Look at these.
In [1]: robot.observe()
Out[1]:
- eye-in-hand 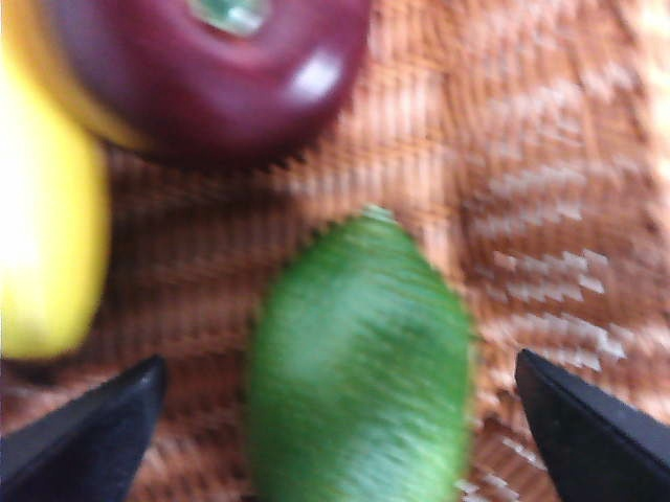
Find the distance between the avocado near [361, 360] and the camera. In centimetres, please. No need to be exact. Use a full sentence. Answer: Judging by eye, the avocado near [361, 360] is 10 centimeters from the camera.
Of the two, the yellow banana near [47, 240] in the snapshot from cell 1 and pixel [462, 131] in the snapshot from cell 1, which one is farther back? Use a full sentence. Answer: Between pixel [462, 131] in the snapshot from cell 1 and the yellow banana near [47, 240] in the snapshot from cell 1, the one that lies farther from the camera is pixel [462, 131] in the snapshot from cell 1.
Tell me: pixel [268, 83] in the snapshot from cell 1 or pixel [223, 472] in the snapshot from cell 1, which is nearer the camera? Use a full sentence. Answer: Comparing pixel [268, 83] in the snapshot from cell 1 with pixel [223, 472] in the snapshot from cell 1, the nearer to the camera is pixel [268, 83] in the snapshot from cell 1.
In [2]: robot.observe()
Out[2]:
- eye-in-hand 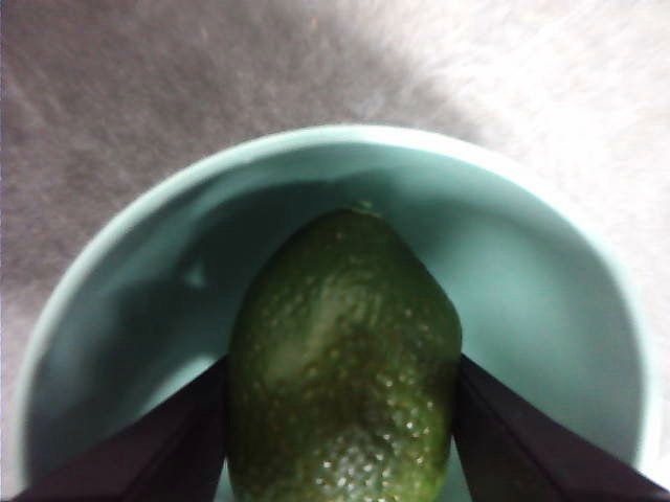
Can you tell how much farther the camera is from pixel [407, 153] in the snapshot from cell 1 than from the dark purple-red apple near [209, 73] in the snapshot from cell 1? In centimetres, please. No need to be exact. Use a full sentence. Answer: Measured from the camera, pixel [407, 153] in the snapshot from cell 1 sits behind the dark purple-red apple near [209, 73] in the snapshot from cell 1 by 7 centimeters.
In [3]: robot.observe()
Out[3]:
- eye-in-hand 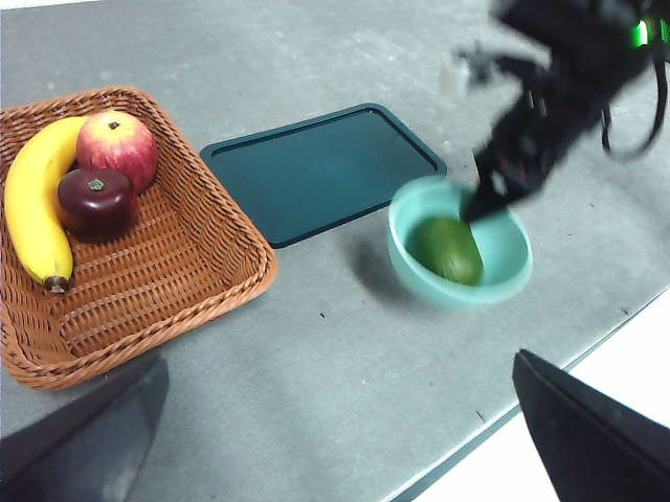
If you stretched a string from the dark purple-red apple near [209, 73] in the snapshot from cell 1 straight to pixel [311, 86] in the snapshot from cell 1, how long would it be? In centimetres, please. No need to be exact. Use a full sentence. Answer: The distance of the dark purple-red apple near [209, 73] in the snapshot from cell 1 from pixel [311, 86] in the snapshot from cell 1 is about 2 centimeters.
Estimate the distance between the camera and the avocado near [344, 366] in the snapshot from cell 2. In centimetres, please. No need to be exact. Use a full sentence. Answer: The camera sees the avocado near [344, 366] in the snapshot from cell 2 at a depth of 9 centimeters.
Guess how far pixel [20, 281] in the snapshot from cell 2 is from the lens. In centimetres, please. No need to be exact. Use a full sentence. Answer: Pixel [20, 281] in the snapshot from cell 2 lies at roughly 13 centimeters from the camera.
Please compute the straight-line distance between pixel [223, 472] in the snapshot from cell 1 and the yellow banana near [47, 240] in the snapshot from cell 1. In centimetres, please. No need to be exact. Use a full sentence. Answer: The real-world distance between pixel [223, 472] in the snapshot from cell 1 and the yellow banana near [47, 240] in the snapshot from cell 1 is approximately 9 centimeters.
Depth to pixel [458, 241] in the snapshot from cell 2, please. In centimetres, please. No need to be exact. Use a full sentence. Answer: The camera sees pixel [458, 241] in the snapshot from cell 2 at a depth of 14 centimeters.
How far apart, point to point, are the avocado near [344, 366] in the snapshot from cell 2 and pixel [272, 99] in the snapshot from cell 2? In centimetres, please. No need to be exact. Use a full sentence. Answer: The distance of the avocado near [344, 366] in the snapshot from cell 2 from pixel [272, 99] in the snapshot from cell 2 is about 8 centimeters.
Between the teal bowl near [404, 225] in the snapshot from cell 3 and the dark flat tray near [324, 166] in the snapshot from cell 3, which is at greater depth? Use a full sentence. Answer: Out of the teal bowl near [404, 225] in the snapshot from cell 3 and the dark flat tray near [324, 166] in the snapshot from cell 3, the one further from the camera is the dark flat tray.
